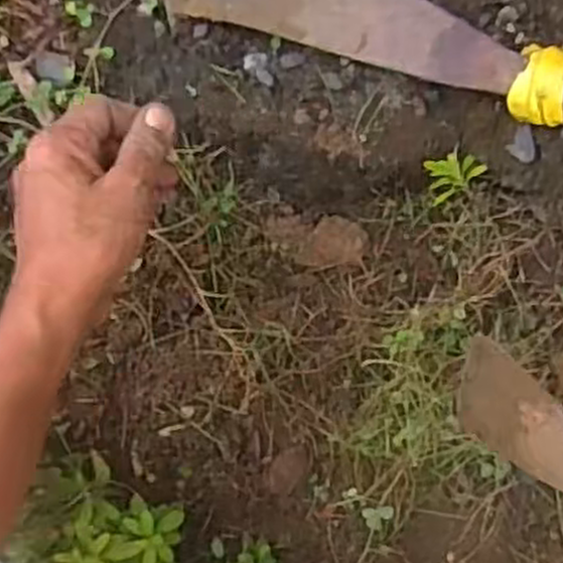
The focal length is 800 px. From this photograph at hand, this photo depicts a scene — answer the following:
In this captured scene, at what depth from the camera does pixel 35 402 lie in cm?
34.3

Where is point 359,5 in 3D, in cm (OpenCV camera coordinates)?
(4.2, -14.7, 44.4)

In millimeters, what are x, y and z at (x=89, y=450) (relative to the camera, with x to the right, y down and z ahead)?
(-118, 104, 486)

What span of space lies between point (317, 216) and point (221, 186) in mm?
65

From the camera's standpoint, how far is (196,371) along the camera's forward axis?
50.6 centimetres

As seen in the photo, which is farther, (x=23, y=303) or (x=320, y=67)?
(x=320, y=67)

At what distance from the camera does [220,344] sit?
504mm

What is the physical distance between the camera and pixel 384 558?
47.6 centimetres

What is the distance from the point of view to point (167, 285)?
0.517 meters

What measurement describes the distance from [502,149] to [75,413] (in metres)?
0.299

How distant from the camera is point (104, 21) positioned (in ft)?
1.668

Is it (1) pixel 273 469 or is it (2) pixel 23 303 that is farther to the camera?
(1) pixel 273 469

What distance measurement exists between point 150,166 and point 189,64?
113 mm

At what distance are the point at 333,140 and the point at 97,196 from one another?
0.152 m

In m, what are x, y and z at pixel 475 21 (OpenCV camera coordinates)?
(0.102, -0.134, 0.426)

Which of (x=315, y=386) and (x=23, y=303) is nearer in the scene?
(x=23, y=303)

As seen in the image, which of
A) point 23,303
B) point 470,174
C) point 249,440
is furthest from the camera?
point 249,440

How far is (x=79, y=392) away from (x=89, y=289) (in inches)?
6.49

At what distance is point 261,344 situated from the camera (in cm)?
50.4

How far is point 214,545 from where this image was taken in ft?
1.602

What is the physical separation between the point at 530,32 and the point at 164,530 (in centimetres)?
33.1

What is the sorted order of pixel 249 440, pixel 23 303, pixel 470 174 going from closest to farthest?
pixel 23 303, pixel 470 174, pixel 249 440

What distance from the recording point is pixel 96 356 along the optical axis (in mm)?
513
